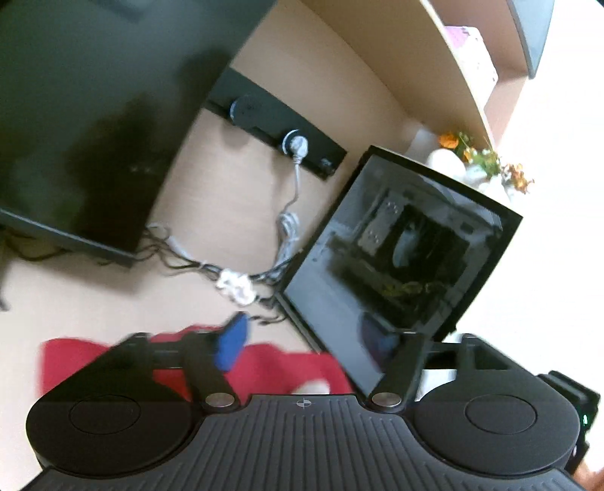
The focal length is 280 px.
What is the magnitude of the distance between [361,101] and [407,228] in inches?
12.54

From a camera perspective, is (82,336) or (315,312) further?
(315,312)

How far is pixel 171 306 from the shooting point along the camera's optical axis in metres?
0.41

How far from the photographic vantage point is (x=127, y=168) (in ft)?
0.80

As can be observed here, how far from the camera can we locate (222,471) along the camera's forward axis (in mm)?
38

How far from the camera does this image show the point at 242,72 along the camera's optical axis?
0.41 meters

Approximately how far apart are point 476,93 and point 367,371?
1.841 ft

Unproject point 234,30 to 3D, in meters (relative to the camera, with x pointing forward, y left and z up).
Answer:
(0.228, 0.079, 0.244)

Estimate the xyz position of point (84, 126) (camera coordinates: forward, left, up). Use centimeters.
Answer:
(18.7, 21.9, 12.1)

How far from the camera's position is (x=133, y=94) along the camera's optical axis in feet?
0.67

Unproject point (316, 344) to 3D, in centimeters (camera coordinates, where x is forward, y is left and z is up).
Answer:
(55.7, -2.3, -20.1)

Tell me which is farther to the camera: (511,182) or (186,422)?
(511,182)

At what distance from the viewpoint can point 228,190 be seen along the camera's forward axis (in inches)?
20.84

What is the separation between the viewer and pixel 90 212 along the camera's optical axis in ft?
0.77

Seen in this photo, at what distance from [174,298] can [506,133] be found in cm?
83.4

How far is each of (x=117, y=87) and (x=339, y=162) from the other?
0.50 metres

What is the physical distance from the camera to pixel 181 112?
24.9 cm

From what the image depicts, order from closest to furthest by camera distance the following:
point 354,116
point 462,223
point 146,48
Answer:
1. point 146,48
2. point 462,223
3. point 354,116

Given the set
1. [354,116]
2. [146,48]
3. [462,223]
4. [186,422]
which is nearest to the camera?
[186,422]

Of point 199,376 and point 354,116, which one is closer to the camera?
point 199,376

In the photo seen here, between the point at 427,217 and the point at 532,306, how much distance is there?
1.180 ft

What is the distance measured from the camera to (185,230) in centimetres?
51.9

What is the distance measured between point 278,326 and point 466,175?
19.83 inches
